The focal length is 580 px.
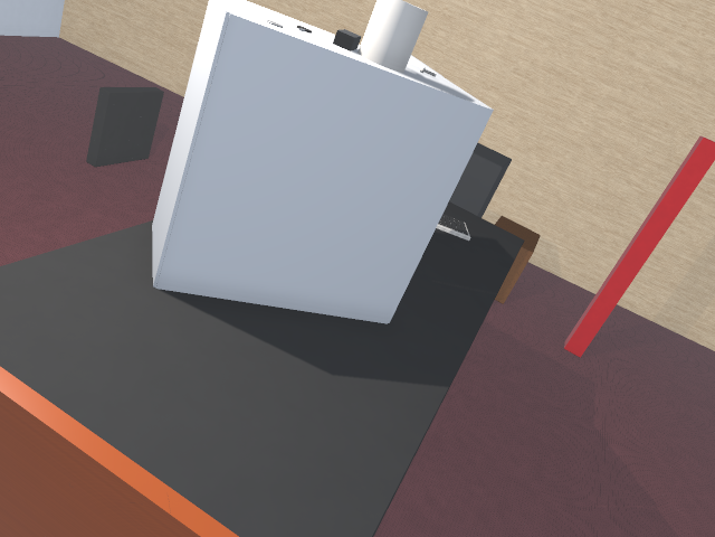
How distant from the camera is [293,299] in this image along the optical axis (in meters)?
1.101

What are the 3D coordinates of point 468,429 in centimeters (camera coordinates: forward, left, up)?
(245.8, -46.7, -67.5)

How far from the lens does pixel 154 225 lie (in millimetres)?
1145

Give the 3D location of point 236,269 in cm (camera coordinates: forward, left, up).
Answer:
(103.0, 21.4, -0.1)

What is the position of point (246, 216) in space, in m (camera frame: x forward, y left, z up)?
(0.982, 0.187, 0.087)

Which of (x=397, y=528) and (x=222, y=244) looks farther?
(x=397, y=528)

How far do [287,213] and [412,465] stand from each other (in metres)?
1.432

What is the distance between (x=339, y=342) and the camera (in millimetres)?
1075

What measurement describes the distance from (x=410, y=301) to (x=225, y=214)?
527 millimetres

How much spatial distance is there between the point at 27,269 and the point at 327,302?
513 mm

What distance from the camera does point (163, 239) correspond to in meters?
0.986

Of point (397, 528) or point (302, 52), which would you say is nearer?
point (302, 52)

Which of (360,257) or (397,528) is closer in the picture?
(360,257)

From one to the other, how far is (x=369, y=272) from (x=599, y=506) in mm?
1814

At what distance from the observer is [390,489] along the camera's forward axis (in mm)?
808

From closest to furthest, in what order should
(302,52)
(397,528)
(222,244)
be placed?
(302,52) → (222,244) → (397,528)

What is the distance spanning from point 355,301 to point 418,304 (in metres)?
0.235

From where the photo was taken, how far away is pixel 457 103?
98.5 centimetres

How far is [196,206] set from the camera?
94.6 cm

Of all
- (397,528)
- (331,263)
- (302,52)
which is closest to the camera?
(302,52)

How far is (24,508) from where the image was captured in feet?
1.777

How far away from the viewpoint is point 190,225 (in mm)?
961

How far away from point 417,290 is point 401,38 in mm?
629
